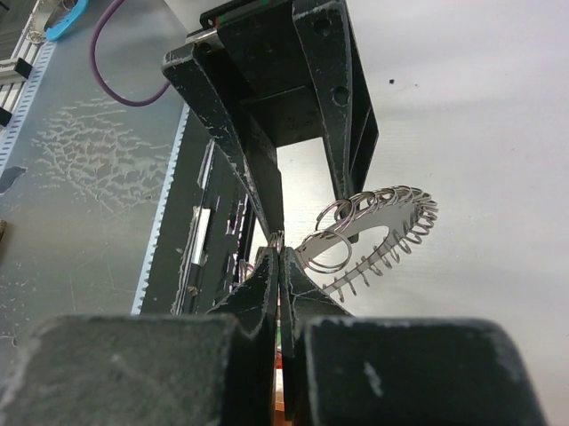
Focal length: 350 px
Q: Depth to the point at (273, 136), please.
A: 23.1 cm
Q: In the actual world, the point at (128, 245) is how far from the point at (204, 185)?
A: 12.6 cm
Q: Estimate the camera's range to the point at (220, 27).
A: 16.0 cm
